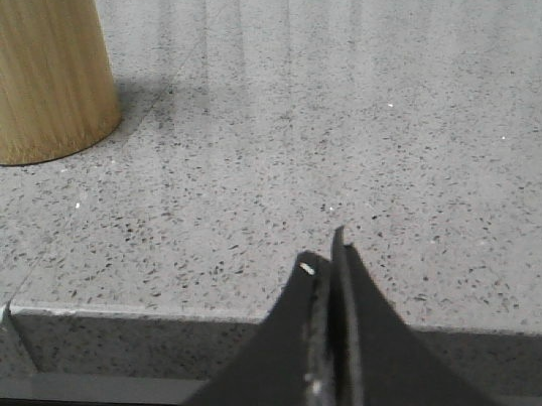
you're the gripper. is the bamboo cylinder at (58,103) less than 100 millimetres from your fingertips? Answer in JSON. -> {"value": false}
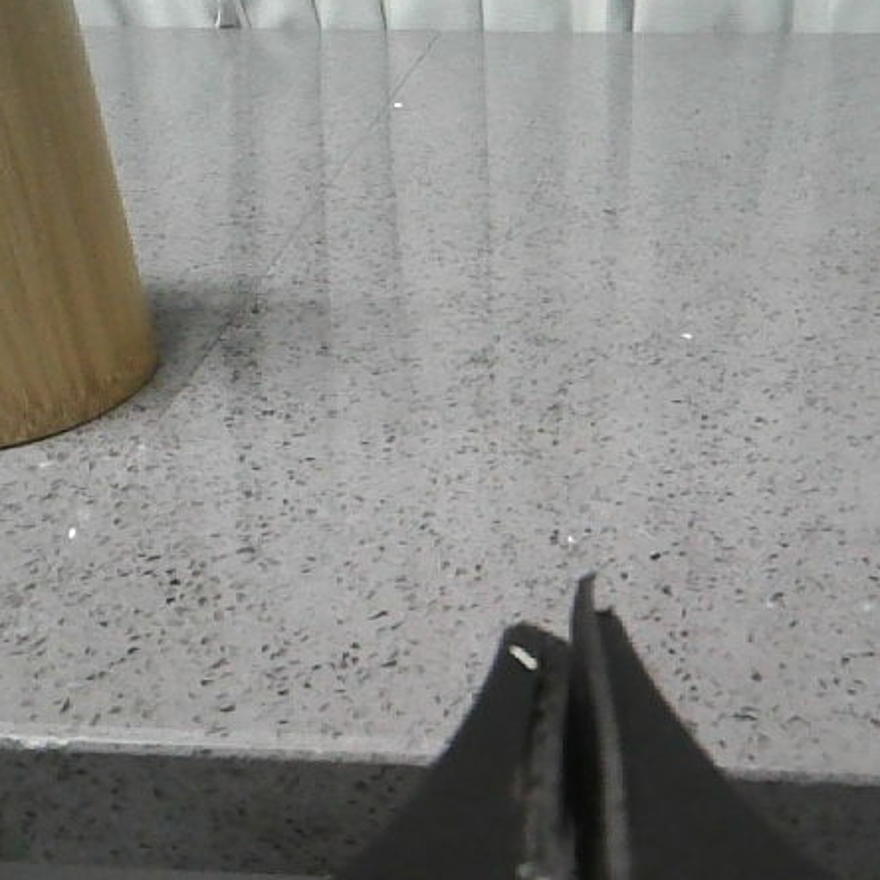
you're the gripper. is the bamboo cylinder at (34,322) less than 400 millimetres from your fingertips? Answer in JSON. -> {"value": true}
